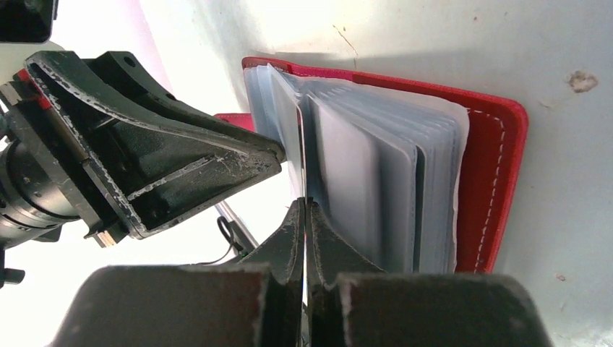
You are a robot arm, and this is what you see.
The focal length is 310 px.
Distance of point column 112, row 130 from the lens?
15.9 cm
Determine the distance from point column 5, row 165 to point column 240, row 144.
13.1 cm
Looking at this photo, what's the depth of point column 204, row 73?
30.1 cm
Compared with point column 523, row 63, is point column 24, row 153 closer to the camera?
Nope
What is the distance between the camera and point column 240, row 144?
16.1 cm
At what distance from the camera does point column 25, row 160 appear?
16.6 cm
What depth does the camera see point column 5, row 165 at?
16.9 cm
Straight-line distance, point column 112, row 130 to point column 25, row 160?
5.5 cm
